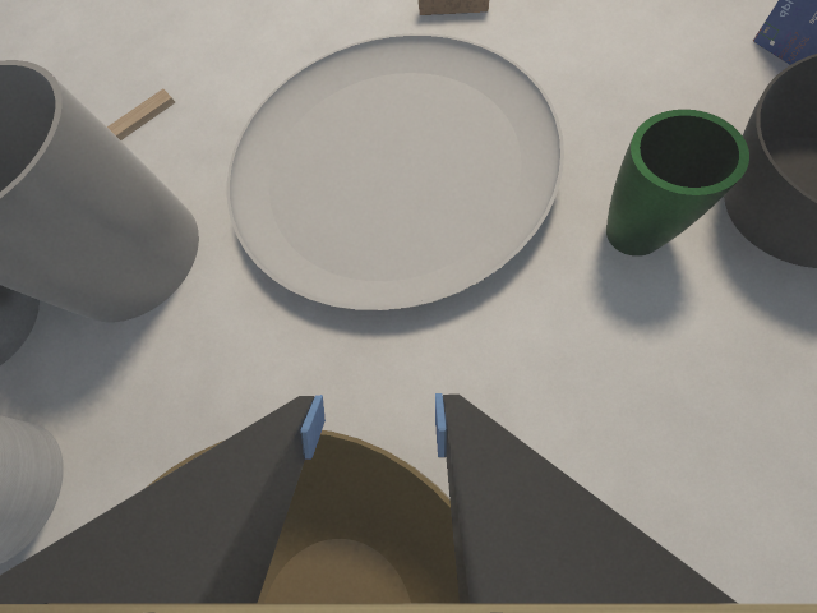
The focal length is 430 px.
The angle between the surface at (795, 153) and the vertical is 90 degrees.
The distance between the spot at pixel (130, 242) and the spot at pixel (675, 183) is 285 millimeters.
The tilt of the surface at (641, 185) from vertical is 1 degree.
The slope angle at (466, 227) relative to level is 0 degrees.
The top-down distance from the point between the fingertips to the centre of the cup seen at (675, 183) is 163 millimeters.
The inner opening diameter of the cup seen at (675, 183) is 38 millimeters.
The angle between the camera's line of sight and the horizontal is 67 degrees.
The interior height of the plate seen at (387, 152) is 13 millimeters.
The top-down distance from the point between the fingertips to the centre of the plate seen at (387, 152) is 173 millimeters.
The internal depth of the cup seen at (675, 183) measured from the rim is 59 millimeters.
